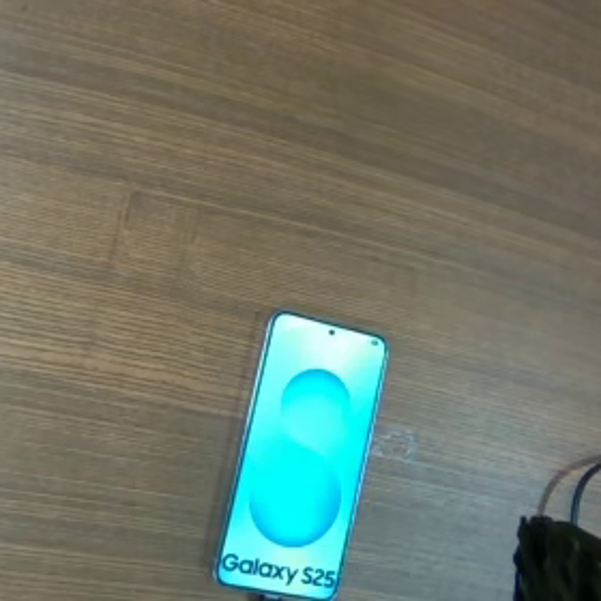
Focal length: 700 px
how long is the phone @ <320, 370>
(in inches) 5.7 in
How far off is the phone @ <320, 370> from whoever took this picture, in inches? 14.8 in
